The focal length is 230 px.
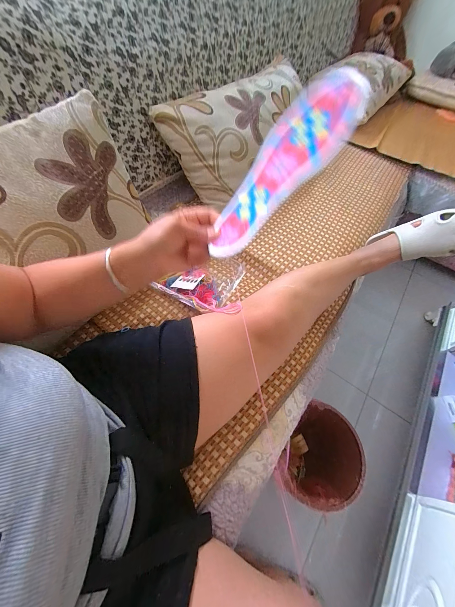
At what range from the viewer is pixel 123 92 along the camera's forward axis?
54.5cm

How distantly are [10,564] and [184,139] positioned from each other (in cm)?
76.8

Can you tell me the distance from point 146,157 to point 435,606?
1.230 metres

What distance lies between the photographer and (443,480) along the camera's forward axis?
0.680m

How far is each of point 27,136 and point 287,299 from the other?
1.746 feet

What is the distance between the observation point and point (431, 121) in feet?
4.139

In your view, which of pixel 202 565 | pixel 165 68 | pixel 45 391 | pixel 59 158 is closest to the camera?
pixel 45 391

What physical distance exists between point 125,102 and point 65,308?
533 millimetres

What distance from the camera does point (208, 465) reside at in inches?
16.22

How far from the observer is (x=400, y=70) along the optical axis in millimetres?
1277

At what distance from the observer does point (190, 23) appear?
0.639m

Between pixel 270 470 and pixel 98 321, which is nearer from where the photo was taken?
pixel 270 470

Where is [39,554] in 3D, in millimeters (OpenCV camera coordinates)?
(-137, 182, 168)

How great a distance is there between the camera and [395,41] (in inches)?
53.96

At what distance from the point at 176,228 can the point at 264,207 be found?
112 millimetres

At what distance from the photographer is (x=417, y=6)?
128.8cm

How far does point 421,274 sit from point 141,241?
163.0cm

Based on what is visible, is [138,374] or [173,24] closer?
[138,374]

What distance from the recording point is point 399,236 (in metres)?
0.607

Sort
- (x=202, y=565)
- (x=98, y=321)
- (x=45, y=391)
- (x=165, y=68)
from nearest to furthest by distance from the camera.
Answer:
1. (x=45, y=391)
2. (x=202, y=565)
3. (x=98, y=321)
4. (x=165, y=68)

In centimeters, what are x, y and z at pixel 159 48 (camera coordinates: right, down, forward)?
(-17.3, -64.4, 58.4)

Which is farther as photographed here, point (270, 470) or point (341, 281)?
point (341, 281)

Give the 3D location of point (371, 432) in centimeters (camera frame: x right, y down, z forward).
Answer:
(56.6, 50.8, 91.0)
